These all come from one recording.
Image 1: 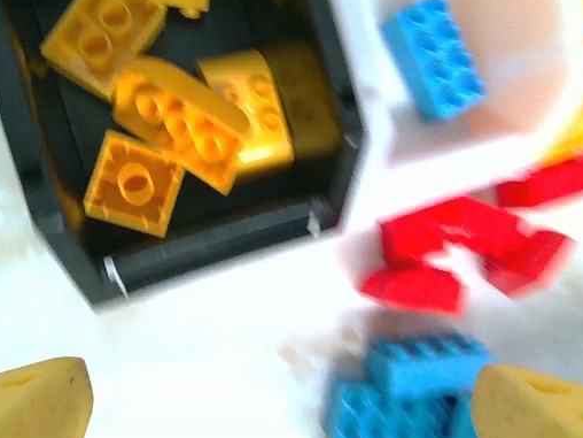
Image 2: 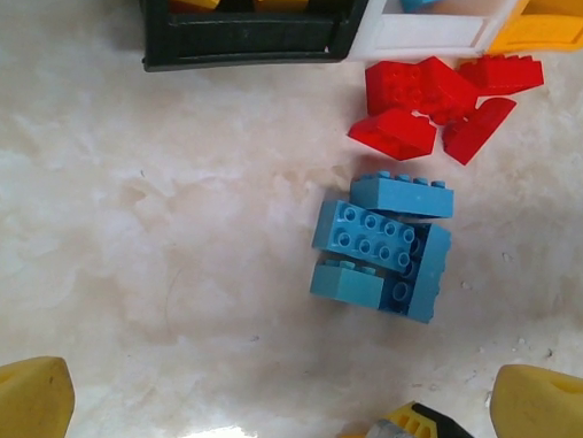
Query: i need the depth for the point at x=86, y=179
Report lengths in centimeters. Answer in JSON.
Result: {"result_cm": 23.1}
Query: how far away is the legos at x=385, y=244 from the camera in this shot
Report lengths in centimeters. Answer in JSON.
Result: {"result_cm": 29.5}
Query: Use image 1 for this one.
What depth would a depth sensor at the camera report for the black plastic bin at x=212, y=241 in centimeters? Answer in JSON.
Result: {"result_cm": 19.3}
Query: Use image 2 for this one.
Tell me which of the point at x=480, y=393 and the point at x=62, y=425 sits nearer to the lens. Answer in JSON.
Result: {"result": "point at x=62, y=425"}
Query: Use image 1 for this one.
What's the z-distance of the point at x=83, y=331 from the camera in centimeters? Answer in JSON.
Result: {"result_cm": 21.7}
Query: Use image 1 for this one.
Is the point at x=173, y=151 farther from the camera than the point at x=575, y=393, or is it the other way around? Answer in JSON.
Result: {"result": "point at x=173, y=151"}
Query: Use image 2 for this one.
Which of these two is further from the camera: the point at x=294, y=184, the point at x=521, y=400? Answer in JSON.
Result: {"result": "point at x=294, y=184"}
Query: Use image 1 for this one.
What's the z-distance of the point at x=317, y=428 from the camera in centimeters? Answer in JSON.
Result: {"result_cm": 25.6}
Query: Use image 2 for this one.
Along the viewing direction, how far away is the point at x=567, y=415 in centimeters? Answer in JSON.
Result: {"result_cm": 7.3}
